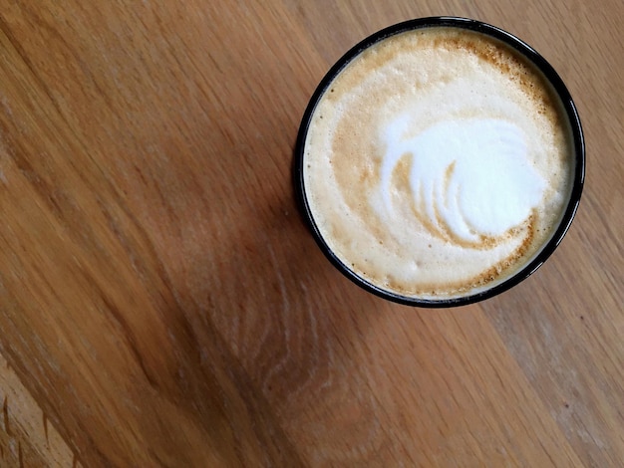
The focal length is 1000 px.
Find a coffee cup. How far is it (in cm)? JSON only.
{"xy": [440, 162], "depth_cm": 28.9}
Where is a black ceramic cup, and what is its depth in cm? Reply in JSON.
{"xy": [567, 204], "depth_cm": 29.4}
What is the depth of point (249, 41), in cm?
34.1
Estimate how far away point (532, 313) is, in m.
0.348
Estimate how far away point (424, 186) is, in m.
0.290
